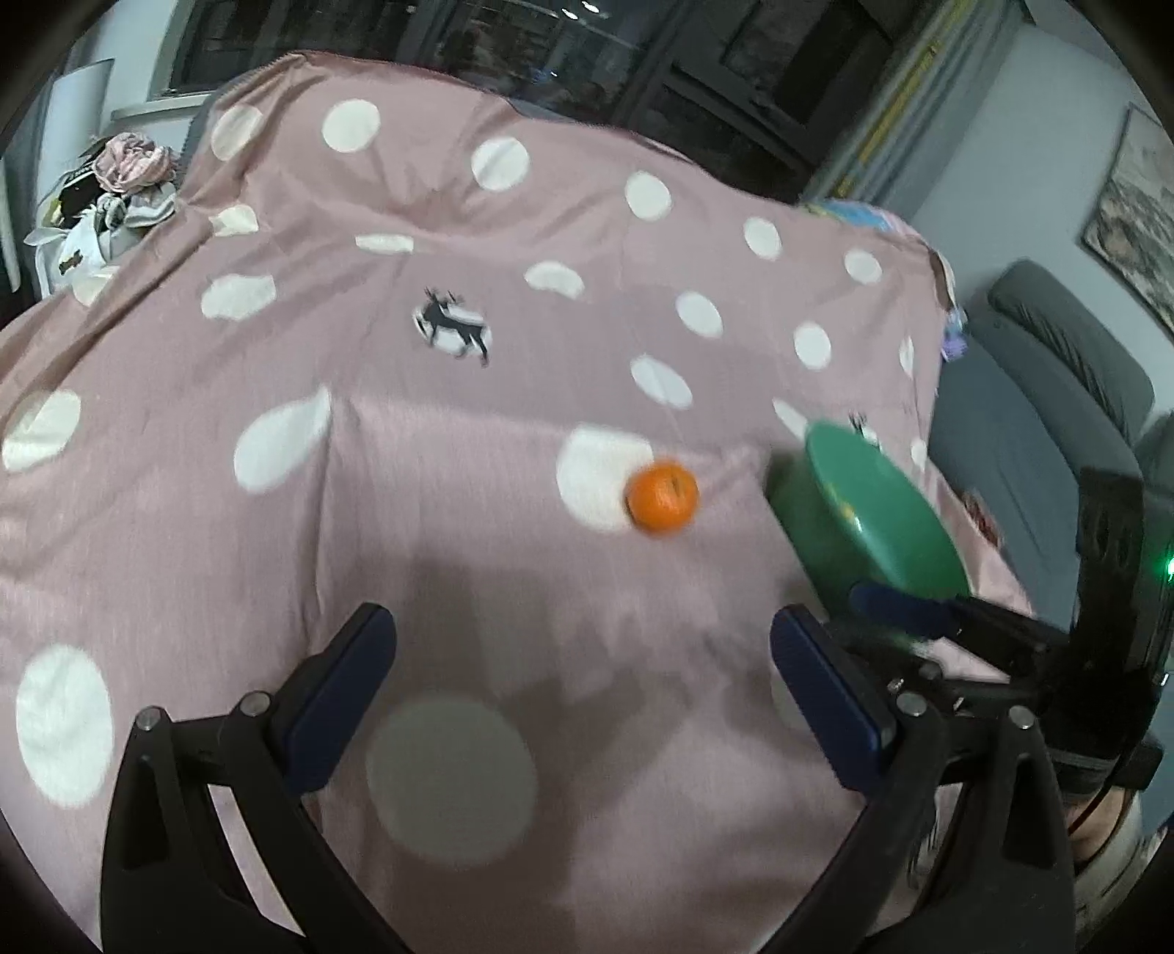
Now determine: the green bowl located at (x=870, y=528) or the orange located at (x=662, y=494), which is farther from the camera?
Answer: green bowl
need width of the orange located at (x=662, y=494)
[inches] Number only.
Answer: 1.8
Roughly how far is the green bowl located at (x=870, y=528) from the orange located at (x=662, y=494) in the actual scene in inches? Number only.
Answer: 10.6
